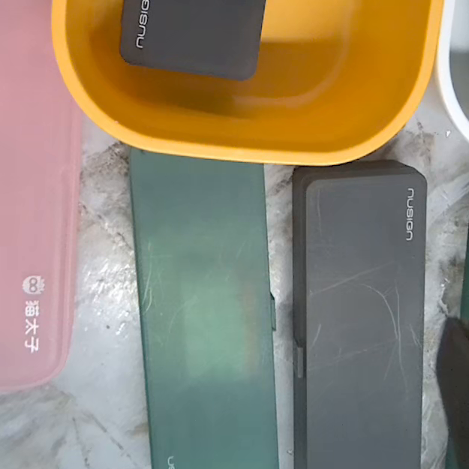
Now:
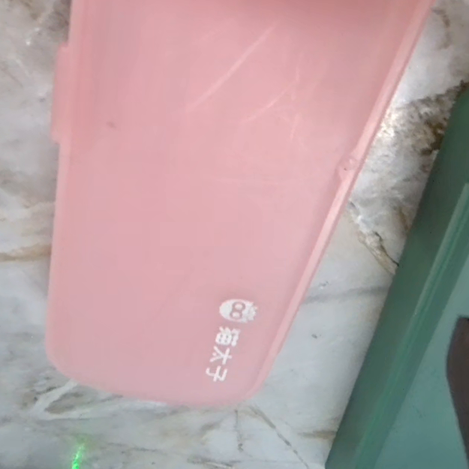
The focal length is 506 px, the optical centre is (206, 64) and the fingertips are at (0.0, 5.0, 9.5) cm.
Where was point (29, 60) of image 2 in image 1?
out of view
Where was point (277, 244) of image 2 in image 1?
[47, 233]
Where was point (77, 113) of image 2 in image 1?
out of view
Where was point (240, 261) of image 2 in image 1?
[29, 246]
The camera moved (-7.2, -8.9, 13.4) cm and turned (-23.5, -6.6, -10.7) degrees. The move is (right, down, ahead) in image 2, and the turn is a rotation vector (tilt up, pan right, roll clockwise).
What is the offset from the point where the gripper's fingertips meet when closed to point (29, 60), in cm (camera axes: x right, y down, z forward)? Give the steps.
Match in image 1: out of view, so can't triangulate
Depth ≈ 13.4 cm
Right of the camera = (x − centre x) × depth / focal length = (29 − 206) × 13.4 / 506 = -4.7 cm
Down from the camera = (y − centre y) × depth / focal length = (60 − 64) × 13.4 / 506 = -0.1 cm
Offset = (right, down, depth) − fingertips = (-4.7, -0.1, 13.4) − (0.0, 5.0, 9.5) = (-4.7, -5.1, 3.9) cm
If I closed now, would that point be between the fingertips? no
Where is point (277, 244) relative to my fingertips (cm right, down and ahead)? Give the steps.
Match in image 1: (47, 233)
Lens distortion: small
Corrected for the turn = (47, 233) rotated by (23.5, 6.6, 10.7) degrees = (106, -6)
Disparity in y = -6 − 244 = -250 px
Pixels from centre = -6 − 64 = -70 px
Depth = (focal length × move down − pixels from centre × move ahead) / disparity = (506 × (-8.9) − (-70) × 13.4) / (-250) = (-4503.4 − (-938)) / (-250) = -3565.4 / (-250) = 14.3 cm
Right of the camera ≈ 2.0 cm
Down from the camera ≈ 4.7 cm
Offset = (right, down, depth) − fingertips = (2.0, 4.7, 14.3) − (0.0, 5.0, 9.5) = (2.0, -0.3, 4.8) cm
If I closed now, would that point be between the fingertips? no
